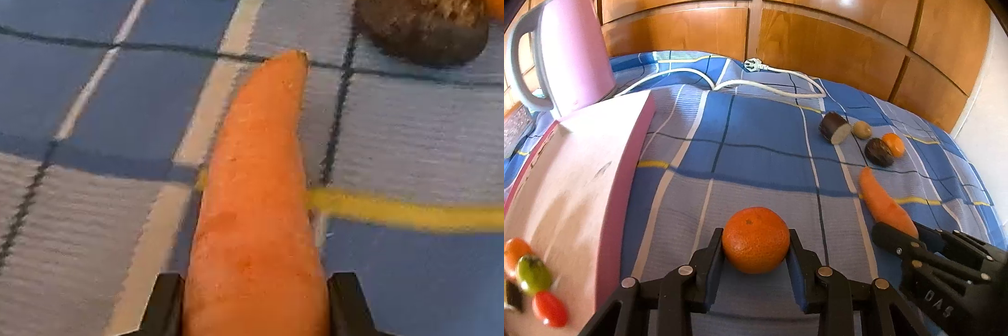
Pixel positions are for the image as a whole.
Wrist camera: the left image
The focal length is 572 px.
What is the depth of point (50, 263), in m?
0.136
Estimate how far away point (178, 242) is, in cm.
13.8
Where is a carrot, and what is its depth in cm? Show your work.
Location: (257, 232)
Edge pixels: (184, 278), (325, 278)
Apparent size = 325 - 184 = 141 px
Physical size ≈ 2.7 cm
Depth = focal length · physical size / apparent size = 572 · 2.7 / 141 = 11.0 cm
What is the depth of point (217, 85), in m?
0.171
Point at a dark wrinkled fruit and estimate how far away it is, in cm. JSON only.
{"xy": [420, 22], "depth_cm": 15.6}
